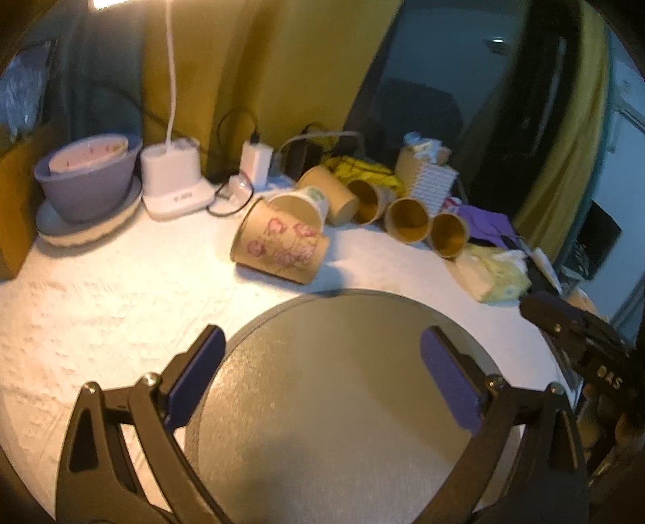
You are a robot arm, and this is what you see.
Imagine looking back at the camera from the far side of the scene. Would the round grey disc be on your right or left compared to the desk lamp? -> left
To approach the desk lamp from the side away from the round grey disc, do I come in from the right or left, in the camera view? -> left
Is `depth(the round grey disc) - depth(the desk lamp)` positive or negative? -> negative
